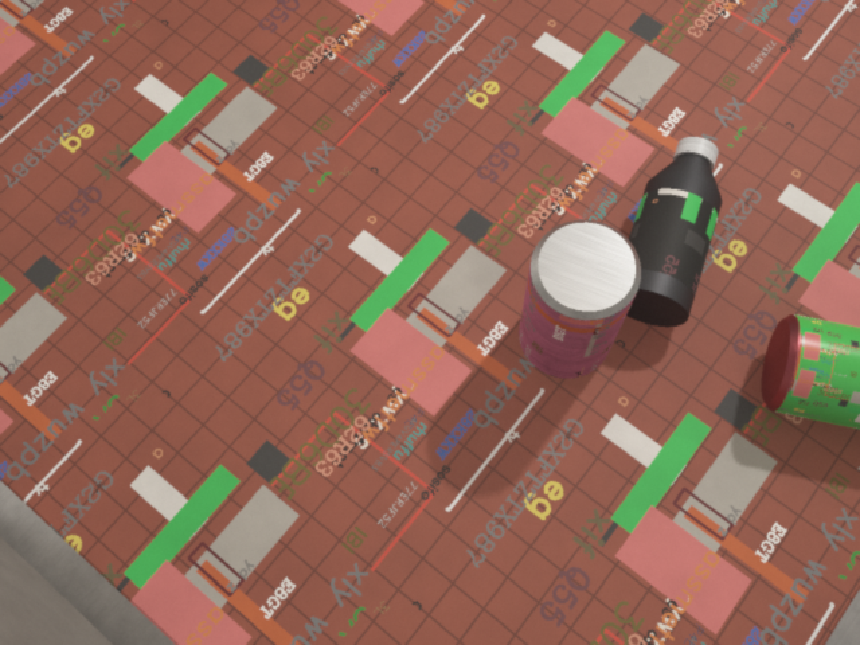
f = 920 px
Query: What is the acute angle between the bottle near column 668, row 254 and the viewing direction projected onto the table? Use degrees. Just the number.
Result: 25
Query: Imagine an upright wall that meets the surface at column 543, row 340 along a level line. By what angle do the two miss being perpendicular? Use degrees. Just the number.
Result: 90
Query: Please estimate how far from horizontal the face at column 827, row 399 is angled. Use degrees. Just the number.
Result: 55
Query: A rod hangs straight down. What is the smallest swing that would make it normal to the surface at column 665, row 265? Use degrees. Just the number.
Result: 1
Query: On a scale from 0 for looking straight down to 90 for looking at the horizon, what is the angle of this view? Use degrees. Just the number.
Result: 21
